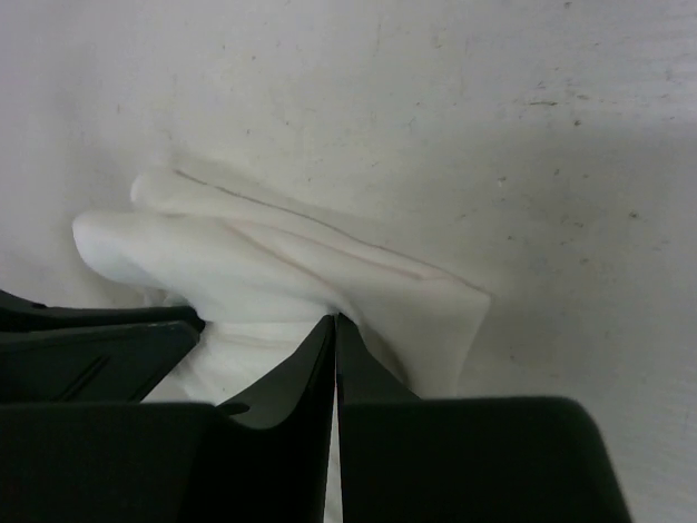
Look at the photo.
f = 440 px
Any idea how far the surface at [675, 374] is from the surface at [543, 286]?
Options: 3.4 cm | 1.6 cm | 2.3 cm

3.4 cm

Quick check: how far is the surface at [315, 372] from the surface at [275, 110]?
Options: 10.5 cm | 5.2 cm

10.5 cm

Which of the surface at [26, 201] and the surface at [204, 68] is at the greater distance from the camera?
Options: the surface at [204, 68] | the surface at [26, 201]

the surface at [26, 201]

